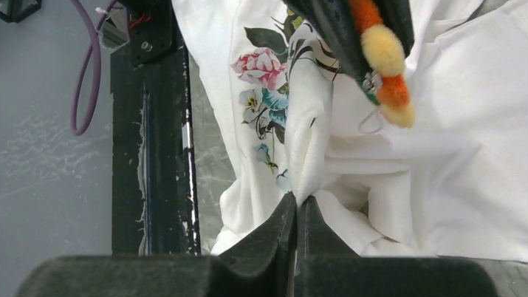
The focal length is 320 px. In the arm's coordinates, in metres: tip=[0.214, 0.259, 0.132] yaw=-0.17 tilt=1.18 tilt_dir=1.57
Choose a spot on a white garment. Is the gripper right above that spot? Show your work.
White garment: at (489, 184)
Going straight down, the gripper lands at: (363, 224)
Error right in the picture ~ 0.092 m
Error up in the picture ~ 0.022 m
Picture right, in the arm's axes = (cos(yaw), sin(yaw)) = (cos(-0.17), sin(-0.17)) = (0.986, -0.169)
Picture up, in the arm's axes = (-sin(yaw), cos(yaw)) = (0.169, 0.986)
Move = error right * picture right + error up * picture up = 0.092 * (0.986, -0.169) + 0.022 * (0.169, 0.986) = (0.094, 0.006) m
Goal = tip + move = (0.214, 0.259) + (0.094, 0.006) = (0.308, 0.265) m
Distance to move = sqrt(0.094**2 + 0.006**2) = 0.094 m
Lined up (within 0.02 m)? 0.094 >= 0.02, so no
